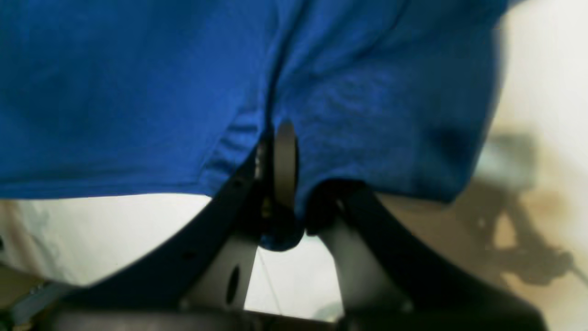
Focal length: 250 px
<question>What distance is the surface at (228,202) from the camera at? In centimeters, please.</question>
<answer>7.5 cm</answer>
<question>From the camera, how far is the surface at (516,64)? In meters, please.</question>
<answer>0.115 m</answer>
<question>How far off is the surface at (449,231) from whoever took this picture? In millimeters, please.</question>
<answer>149 mm</answer>
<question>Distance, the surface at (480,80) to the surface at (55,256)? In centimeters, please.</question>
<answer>54.7 cm</answer>
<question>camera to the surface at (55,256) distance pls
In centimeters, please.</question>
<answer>37.7 cm</answer>
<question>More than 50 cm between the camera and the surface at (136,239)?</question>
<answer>no</answer>
